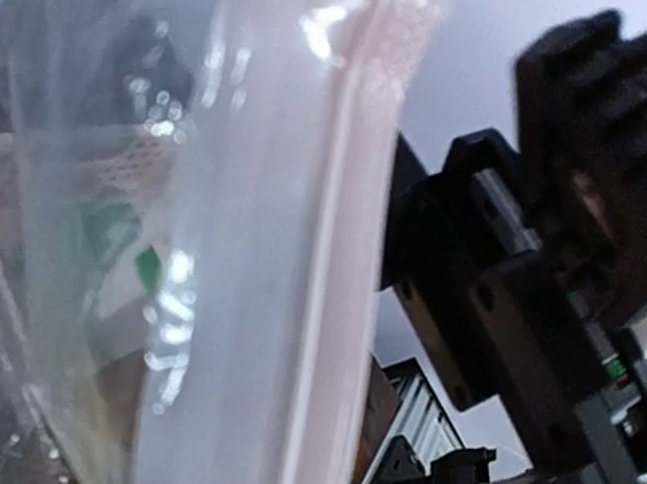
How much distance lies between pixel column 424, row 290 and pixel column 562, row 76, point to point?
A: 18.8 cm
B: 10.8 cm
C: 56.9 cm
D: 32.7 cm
B

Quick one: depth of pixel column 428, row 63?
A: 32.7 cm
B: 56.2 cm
B

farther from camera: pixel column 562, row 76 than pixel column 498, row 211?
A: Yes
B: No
B

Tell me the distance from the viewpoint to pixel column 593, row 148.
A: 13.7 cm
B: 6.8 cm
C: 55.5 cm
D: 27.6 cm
B

